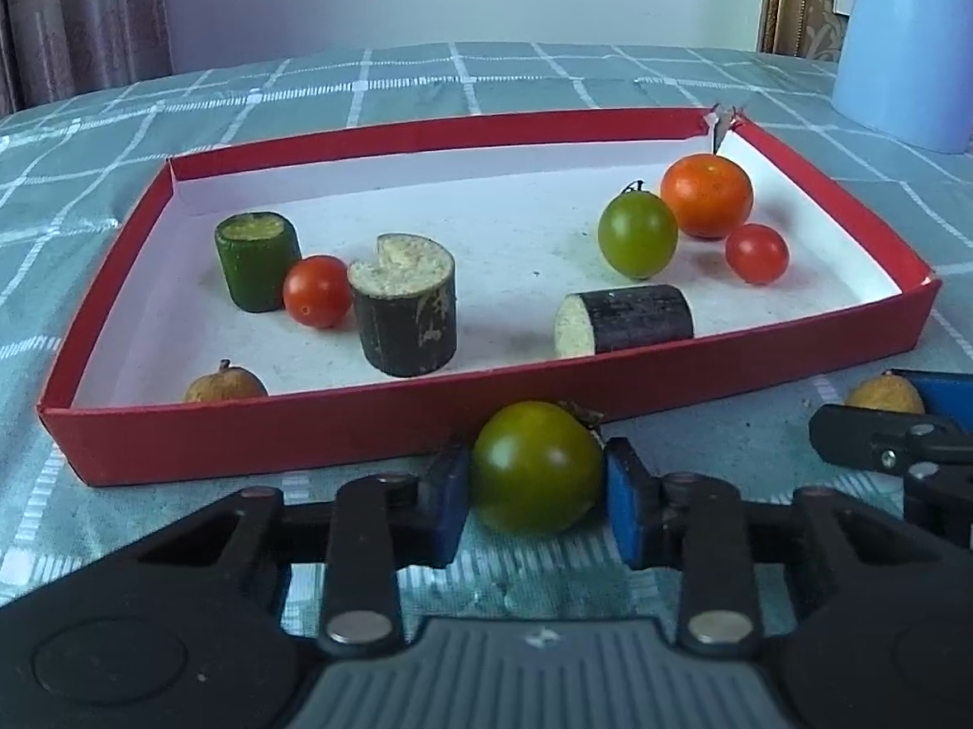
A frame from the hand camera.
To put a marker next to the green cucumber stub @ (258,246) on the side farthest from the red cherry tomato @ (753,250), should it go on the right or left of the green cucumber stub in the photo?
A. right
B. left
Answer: B.
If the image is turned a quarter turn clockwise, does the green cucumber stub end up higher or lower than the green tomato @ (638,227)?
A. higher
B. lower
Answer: A.
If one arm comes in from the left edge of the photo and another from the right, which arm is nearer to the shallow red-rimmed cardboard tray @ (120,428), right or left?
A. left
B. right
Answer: A.
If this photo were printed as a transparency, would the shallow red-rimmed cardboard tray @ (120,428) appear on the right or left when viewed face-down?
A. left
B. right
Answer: B.
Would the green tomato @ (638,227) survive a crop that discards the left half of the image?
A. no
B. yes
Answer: B.
